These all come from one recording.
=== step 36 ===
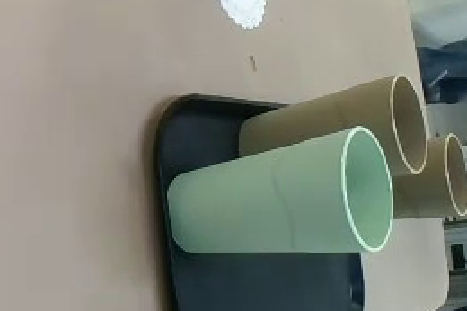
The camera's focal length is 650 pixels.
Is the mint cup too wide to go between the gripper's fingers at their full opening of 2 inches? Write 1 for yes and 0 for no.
1
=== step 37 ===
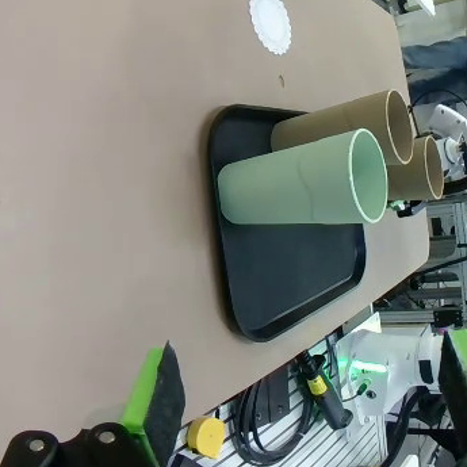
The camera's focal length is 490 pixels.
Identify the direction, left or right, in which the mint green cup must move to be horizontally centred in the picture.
left
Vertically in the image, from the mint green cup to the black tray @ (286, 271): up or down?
down
